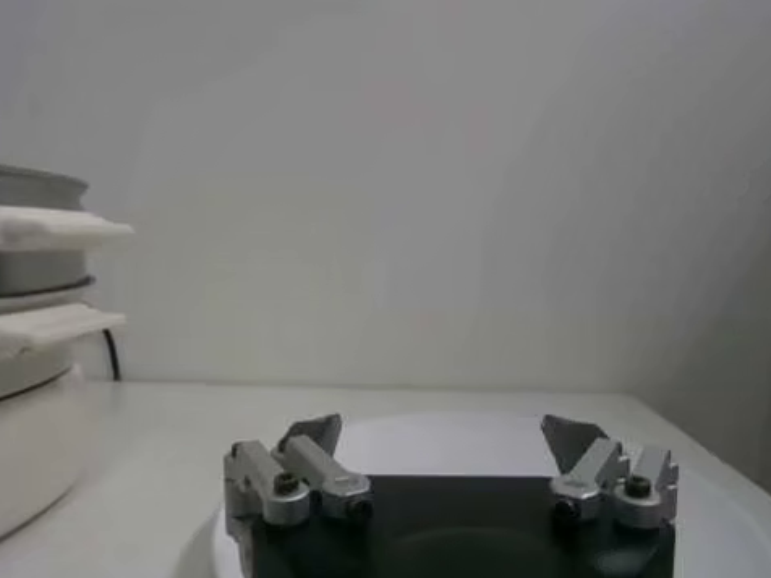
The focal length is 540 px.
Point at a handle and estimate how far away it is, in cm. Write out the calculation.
Pixel: (0, 229)
Edges: (44, 250), (47, 209)
Size in the image = sqrt((47 - 44)**2 + (250 - 209)**2) = 41 px
Actual size ~ 2.2 cm
Distance = focal length * actual size / size in the image = 540 * 2.2 / 41 = 29.0 cm
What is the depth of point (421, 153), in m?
0.648
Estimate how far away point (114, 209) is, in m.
0.628
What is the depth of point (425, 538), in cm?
13.0
